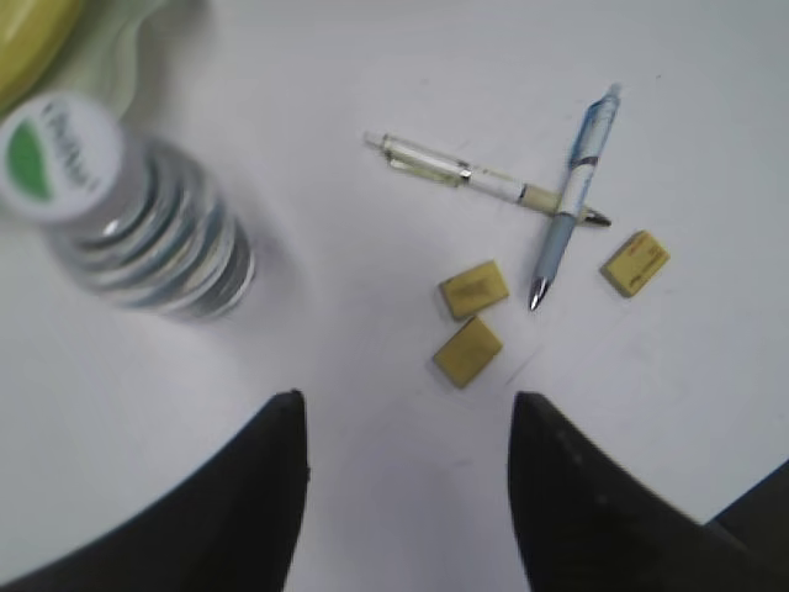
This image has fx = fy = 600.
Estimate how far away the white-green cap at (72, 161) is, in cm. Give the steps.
True size ≈ 3.3 cm
Edges: (72, 93), (72, 226)
Size in pixels = 226 - 93 = 133 px
Depth = focal length * true size / size in pixels = 600 * 3.3 / 133 = 14.9 cm
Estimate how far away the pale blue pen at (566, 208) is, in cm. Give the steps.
True size ≈ 13.8 cm
Edges: (531, 308), (609, 89)
Size in pixels = sqrt((609 - 531)^2 + (308 - 89)^2) = 232 px
Depth = focal length * true size / size in pixels = 600 * 13.8 / 232 = 35.7 cm
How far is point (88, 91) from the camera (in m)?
0.316
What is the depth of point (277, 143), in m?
0.328
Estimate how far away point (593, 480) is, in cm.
8.5
